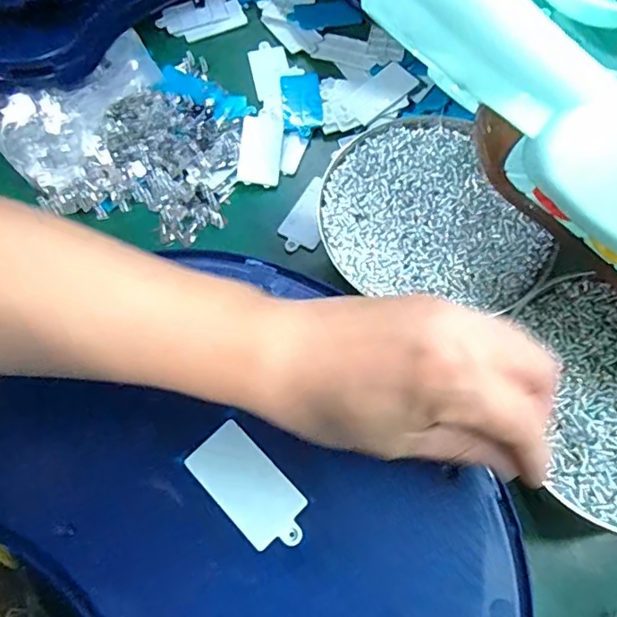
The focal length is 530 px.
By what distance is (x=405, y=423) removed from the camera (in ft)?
0.646

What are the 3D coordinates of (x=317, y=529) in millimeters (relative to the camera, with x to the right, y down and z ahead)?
(5, 109, 261)

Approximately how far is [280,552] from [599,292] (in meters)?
0.234

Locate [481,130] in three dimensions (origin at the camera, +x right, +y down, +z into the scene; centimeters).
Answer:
(9.1, -9.4, 27.9)

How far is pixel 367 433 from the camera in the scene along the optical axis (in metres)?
0.202

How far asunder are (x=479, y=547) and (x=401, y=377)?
123mm

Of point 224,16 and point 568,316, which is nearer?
point 568,316

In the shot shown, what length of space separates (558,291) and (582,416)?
74mm

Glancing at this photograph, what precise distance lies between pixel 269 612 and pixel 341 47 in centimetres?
43.6

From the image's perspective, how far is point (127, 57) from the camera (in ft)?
1.392

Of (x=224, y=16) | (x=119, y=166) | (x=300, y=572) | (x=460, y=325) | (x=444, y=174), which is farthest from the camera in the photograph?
(x=224, y=16)

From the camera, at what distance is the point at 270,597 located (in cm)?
25.0

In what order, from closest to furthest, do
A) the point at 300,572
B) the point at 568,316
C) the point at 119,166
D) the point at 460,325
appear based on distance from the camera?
the point at 460,325 < the point at 300,572 < the point at 568,316 < the point at 119,166

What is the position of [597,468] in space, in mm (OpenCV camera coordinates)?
(153, 84, 280)

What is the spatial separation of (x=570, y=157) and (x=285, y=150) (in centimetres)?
24.3

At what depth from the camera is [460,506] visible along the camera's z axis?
0.261 meters

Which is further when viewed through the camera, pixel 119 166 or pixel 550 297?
pixel 119 166

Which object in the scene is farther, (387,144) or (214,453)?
(387,144)

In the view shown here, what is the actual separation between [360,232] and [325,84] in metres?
0.182

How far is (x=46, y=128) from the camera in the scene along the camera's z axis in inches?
16.48

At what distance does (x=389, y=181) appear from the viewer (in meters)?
0.350

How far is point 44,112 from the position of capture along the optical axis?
414 mm

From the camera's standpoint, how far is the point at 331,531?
0.260 metres
